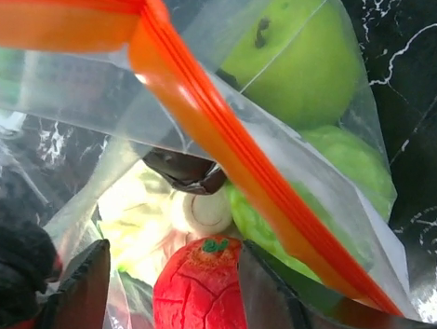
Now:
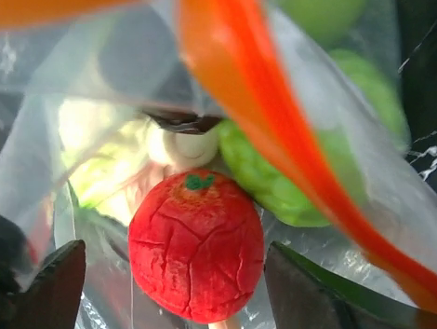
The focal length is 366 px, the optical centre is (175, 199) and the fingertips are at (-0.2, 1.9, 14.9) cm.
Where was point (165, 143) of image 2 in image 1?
[185, 212]
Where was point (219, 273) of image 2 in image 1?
out of view
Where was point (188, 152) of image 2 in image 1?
[205, 220]
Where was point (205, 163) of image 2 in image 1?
[222, 230]
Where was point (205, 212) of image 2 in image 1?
[218, 271]
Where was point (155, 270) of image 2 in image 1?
[175, 325]
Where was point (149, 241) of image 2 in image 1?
[169, 299]
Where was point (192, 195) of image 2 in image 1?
[209, 257]
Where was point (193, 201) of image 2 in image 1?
[209, 262]
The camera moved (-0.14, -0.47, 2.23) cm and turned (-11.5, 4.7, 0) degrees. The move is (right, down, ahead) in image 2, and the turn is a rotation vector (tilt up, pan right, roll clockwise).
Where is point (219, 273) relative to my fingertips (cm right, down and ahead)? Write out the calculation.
Same point in image 1: out of view, so can't triangulate
Estimated depth ≈ 14.9 cm
Right of the camera = (x - centre x) · depth / focal length = (219 - 175) · 14.9 / 366 = 1.8 cm
Down from the camera = (y - centre y) · depth / focal length = (273 - 199) · 14.9 / 366 = 3.0 cm
From the fingertips = (right, down, depth) - fingertips = (1.8, 3.0, 14.9) - (-0.2, 1.9, 14.9) = (2.0, 1.1, 0.0) cm
Between the fingers? yes
